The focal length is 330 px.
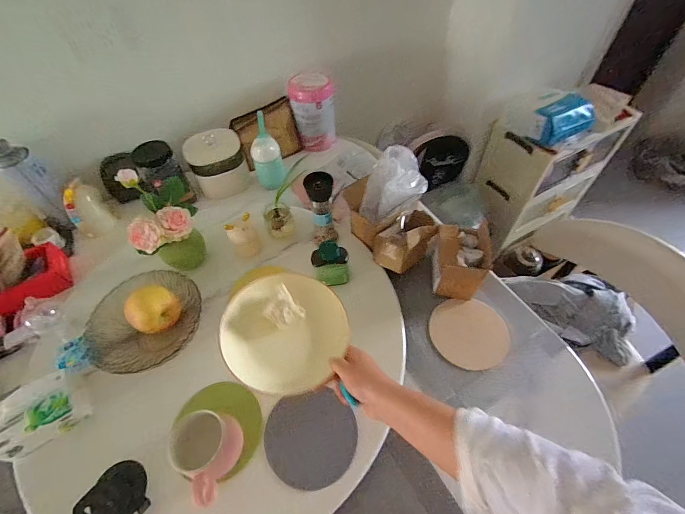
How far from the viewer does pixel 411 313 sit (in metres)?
0.697

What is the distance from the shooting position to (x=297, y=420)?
0.569 metres

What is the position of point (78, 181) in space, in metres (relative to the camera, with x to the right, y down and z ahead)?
(-0.695, -0.198, 0.876)

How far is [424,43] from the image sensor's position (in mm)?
1214

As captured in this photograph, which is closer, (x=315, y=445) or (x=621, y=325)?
(x=315, y=445)

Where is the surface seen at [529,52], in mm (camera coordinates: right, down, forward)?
(634, -691, 1124)

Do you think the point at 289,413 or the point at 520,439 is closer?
the point at 520,439

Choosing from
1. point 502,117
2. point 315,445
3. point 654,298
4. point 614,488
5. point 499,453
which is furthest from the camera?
point 502,117

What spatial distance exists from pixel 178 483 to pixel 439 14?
1.470 metres

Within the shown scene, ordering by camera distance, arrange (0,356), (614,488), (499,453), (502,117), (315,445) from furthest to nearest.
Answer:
1. (502,117)
2. (0,356)
3. (315,445)
4. (499,453)
5. (614,488)

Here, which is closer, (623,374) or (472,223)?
(623,374)

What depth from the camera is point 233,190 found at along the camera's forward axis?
99.5cm

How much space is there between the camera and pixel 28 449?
53.0 cm

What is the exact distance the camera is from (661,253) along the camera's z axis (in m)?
0.832

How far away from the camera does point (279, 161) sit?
0.907 metres

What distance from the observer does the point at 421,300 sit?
2.349 ft

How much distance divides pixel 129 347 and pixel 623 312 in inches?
52.33

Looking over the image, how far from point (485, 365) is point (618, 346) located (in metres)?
0.641

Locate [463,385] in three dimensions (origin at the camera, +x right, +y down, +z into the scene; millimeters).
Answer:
(230, 243, 629)

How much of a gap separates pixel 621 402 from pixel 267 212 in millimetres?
1131

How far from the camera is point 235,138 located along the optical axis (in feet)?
3.046

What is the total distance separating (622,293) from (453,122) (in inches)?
32.67

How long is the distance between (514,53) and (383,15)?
476mm
